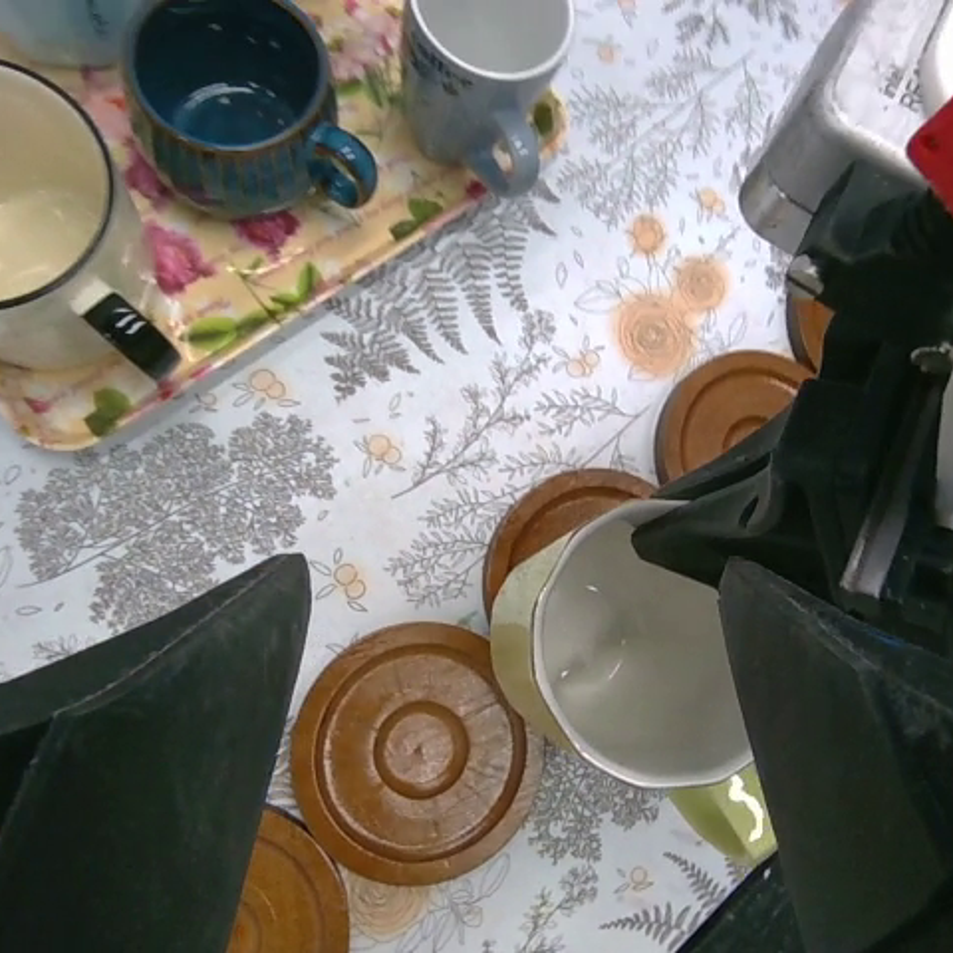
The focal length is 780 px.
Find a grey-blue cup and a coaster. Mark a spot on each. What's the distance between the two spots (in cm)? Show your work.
Grey-blue cup: pixel (479, 58), depth: about 31.2 cm
Coaster: pixel (415, 769), depth: about 33.5 cm
Difference across the image: about 29.6 cm
Depth difference = 33.5 - 31.2 = 2.3 cm
Straight-line distance = sqrt(difference across the image^2 + depth difference^2) = sqrt(29.6^2 + 2.3^2) = 29.7 cm
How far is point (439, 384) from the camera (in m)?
0.373
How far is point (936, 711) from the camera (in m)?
0.077
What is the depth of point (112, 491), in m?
0.330
